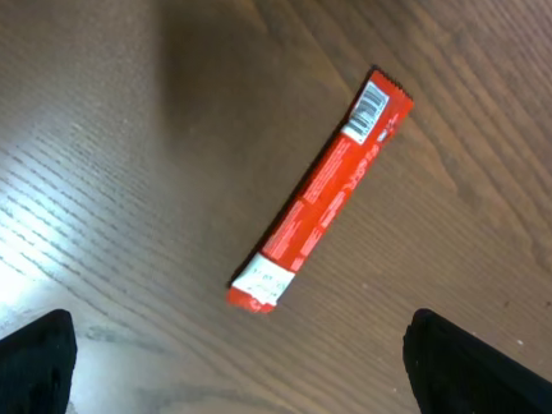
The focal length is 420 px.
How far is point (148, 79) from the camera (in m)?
0.213
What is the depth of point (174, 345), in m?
0.251
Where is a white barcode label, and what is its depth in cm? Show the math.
Position in the image: (372, 102)
Opposite edges: (353, 138), (379, 90)
Size in the image = sqrt((379 - 353)^2 + (138 - 90)^2) = 55 px
True size ≈ 3.1 cm
Distance = focal length * true size / size in the image = 420 * 3.1 / 55 = 23.7 cm
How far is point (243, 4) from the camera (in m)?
0.215
